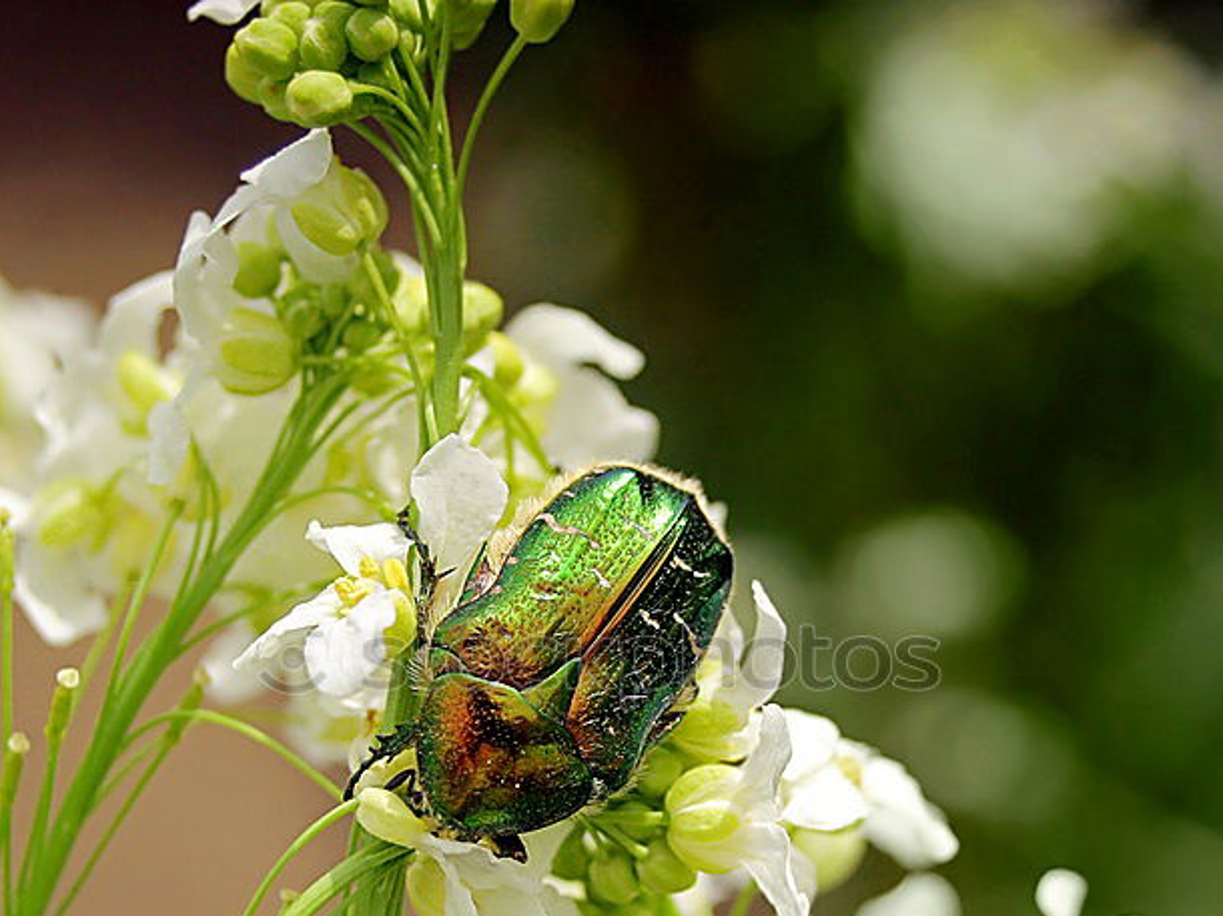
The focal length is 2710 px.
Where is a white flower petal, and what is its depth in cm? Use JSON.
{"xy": [458, 502], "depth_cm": 10.3}
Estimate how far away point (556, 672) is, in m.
0.106
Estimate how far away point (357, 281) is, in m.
0.114
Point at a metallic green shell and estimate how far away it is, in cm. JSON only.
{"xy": [570, 654], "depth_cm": 10.6}
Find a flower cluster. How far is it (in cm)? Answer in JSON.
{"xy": [245, 395], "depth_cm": 11.5}
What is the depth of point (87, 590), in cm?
12.7
